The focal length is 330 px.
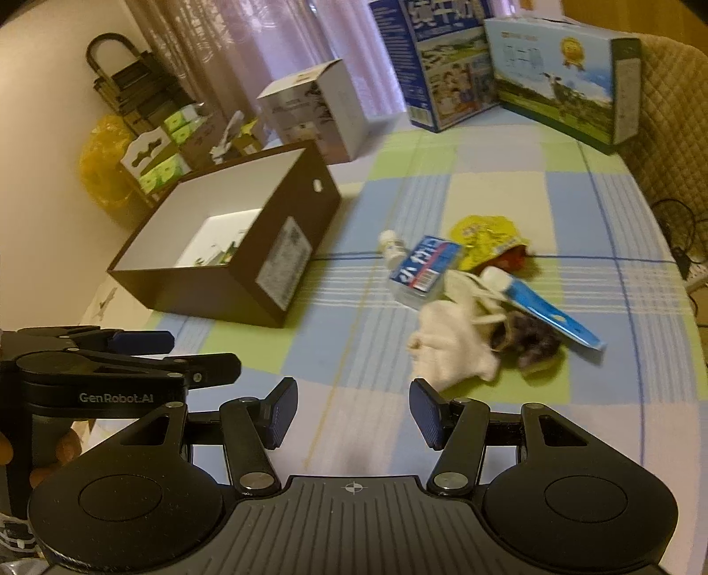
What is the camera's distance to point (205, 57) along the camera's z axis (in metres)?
1.25

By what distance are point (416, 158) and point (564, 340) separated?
37.4 cm

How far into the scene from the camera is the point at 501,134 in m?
0.46

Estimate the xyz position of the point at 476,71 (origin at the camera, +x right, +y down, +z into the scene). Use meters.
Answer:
(0.223, -0.428, 0.461)

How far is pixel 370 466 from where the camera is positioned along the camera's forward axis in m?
0.25

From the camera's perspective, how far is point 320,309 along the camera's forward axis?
0.37 m

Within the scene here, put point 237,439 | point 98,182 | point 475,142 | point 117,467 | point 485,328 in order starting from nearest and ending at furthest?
point 117,467 < point 237,439 < point 485,328 < point 475,142 < point 98,182

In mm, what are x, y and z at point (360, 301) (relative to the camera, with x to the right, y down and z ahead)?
(7, -5, 358)

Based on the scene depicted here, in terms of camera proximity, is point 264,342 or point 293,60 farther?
point 293,60

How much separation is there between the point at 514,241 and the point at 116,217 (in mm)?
1782

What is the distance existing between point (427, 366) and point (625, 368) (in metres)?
0.18

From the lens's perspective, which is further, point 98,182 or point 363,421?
point 98,182

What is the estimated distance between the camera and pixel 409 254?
1.111 feet

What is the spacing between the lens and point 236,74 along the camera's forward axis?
133.2 cm

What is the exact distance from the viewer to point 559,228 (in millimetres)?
320

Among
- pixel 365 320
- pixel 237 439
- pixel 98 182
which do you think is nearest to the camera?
pixel 237 439

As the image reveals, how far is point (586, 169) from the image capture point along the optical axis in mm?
355

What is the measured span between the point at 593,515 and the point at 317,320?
13.31 inches

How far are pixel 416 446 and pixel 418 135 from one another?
0.52 meters

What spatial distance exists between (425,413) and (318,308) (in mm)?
277

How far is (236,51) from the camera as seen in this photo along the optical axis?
121.4cm

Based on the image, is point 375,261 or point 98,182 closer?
point 375,261

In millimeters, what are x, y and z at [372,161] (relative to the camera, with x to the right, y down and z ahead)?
(32, -249, 530)
